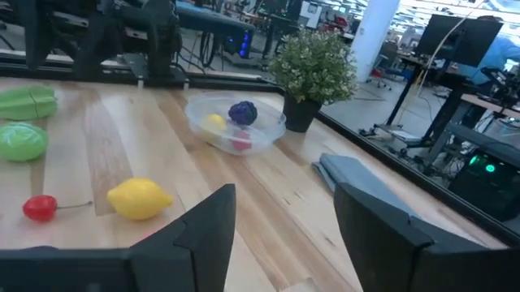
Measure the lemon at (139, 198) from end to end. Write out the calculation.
True span ≈ 4.6 cm
Endpoints: (127, 179), (151, 217)
Apparent span = √((151 − 127)² + (217 − 179)²) = 45 px
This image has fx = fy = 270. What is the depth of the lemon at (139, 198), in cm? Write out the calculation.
Distance from the camera = focal length × true span / apparent span = 270 × 4.6 / 45 = 27.6 cm
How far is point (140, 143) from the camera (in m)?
0.405
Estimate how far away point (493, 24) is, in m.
2.621
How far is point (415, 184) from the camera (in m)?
0.524
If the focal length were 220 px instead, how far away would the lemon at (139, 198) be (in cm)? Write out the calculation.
Distance from the camera = focal length × true span / apparent span = 220 × 4.6 / 45 = 22.5 cm
